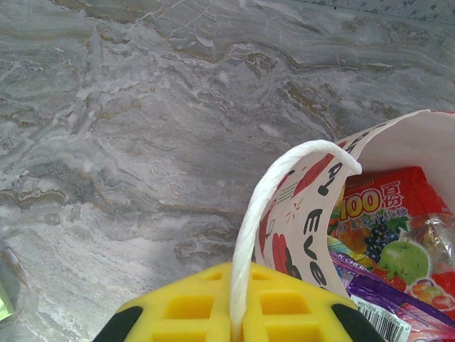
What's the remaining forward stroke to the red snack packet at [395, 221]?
141 millimeters or so.
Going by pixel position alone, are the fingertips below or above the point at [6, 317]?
The fingertips appear above the point at [6, 317] in the image.
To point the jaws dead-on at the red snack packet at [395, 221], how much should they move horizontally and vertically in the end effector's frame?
Move the gripper 147 millimeters right and 78 millimeters down.
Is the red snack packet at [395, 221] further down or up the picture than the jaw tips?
In the picture, the red snack packet at [395, 221] appears further up.
